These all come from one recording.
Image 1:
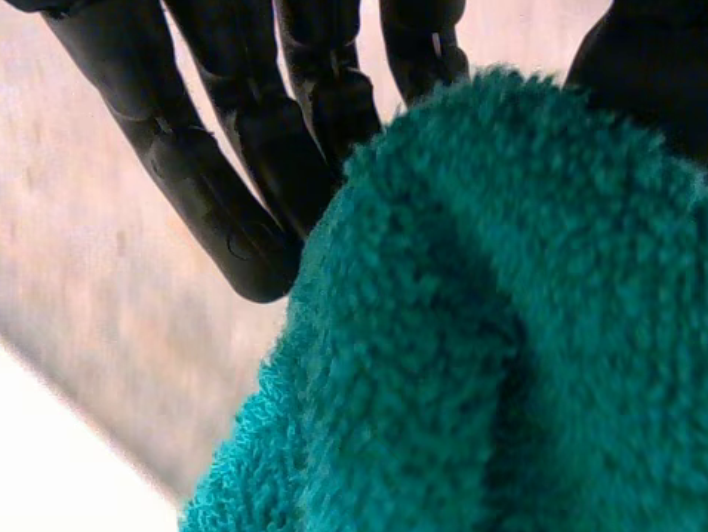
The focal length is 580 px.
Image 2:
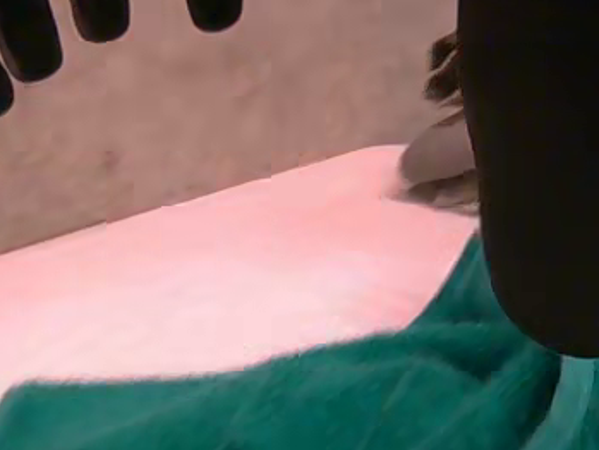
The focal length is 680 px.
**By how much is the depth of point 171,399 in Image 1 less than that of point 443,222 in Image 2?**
146 millimetres

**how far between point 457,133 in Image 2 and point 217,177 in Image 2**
311 millimetres

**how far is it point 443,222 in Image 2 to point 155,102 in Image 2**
354 millimetres

